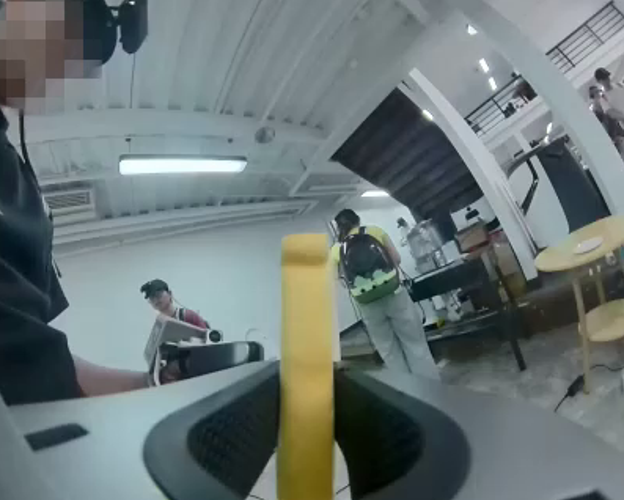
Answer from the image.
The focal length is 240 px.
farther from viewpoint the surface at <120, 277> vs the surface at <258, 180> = surface at <258, 180>
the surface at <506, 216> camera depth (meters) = 1.63
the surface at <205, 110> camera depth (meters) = 1.78
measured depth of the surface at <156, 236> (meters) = 2.72
